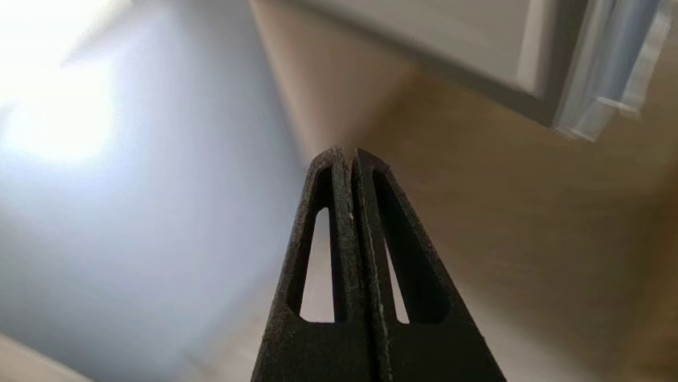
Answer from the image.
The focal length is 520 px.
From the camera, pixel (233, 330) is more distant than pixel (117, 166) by 45 centimetres.
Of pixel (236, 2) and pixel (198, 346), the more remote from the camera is pixel (198, 346).
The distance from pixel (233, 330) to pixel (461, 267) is 55 centimetres.
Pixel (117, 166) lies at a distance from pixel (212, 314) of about 47 centimetres.
